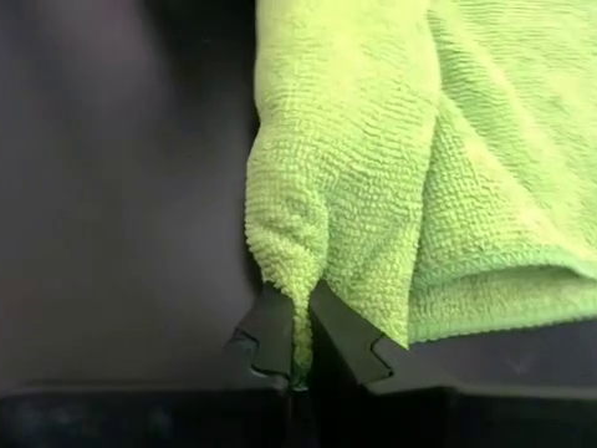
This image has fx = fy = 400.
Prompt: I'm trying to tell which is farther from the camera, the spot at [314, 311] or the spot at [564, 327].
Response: spot at [564, 327]

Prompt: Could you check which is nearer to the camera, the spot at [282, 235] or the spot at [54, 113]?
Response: spot at [282, 235]

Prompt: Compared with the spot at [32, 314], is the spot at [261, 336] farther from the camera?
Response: No.

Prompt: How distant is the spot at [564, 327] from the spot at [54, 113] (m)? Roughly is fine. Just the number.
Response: 0.18

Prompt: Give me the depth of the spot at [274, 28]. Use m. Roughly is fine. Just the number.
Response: 0.12

